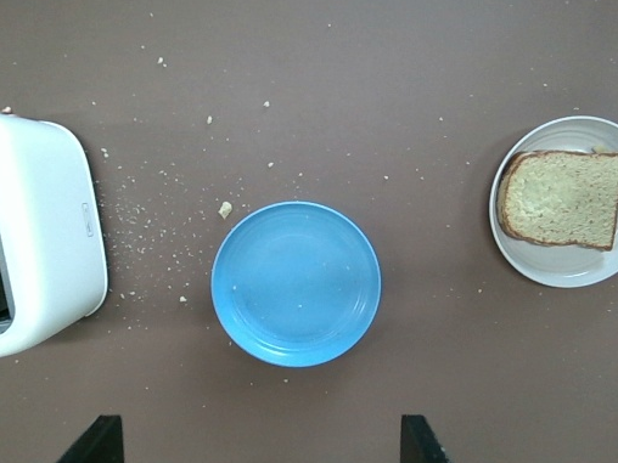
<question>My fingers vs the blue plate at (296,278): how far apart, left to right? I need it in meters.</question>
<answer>0.013 m right</answer>
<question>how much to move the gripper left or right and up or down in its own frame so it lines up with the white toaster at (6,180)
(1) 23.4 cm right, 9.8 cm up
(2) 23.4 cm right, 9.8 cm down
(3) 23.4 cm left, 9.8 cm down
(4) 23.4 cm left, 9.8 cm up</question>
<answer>4</answer>
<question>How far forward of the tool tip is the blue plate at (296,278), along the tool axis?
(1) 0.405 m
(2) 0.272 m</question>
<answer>1</answer>
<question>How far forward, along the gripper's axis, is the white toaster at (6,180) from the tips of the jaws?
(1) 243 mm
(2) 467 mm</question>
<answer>1</answer>
